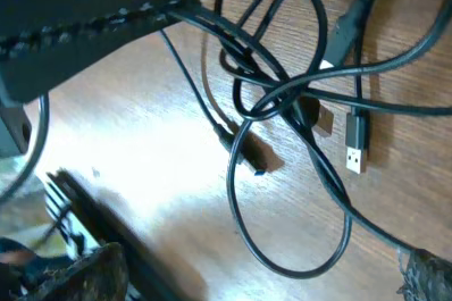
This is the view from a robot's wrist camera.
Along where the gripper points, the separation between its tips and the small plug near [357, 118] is 9.9 centimetres.
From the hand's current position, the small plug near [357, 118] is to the right.
